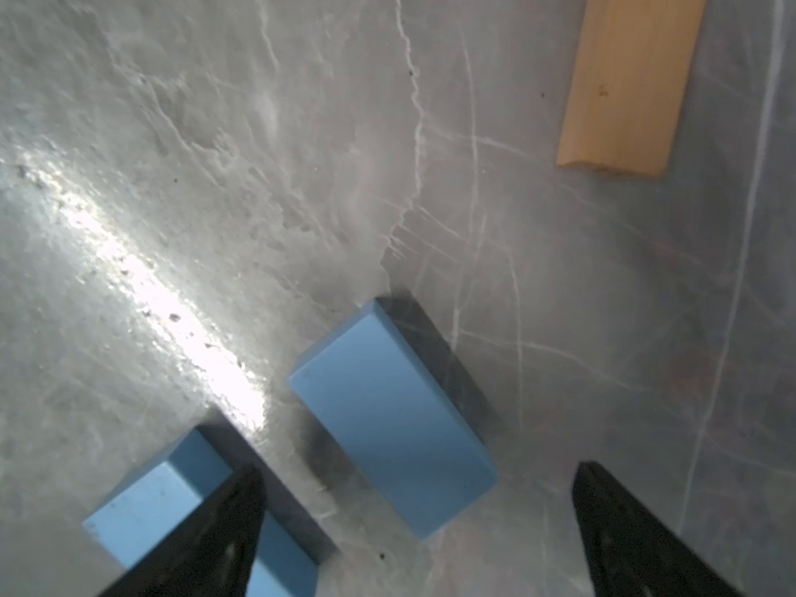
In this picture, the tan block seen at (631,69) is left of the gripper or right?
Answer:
right
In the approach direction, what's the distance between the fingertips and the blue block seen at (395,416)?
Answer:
0.9 centimetres
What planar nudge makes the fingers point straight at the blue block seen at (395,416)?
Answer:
left by 0.6 centimetres / up by 1.5 centimetres
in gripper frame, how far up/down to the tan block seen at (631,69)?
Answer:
up by 9.2 centimetres
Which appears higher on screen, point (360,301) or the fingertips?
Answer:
point (360,301)
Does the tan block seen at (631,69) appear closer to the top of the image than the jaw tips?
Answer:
yes
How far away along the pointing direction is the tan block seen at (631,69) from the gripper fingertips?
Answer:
4.3 centimetres
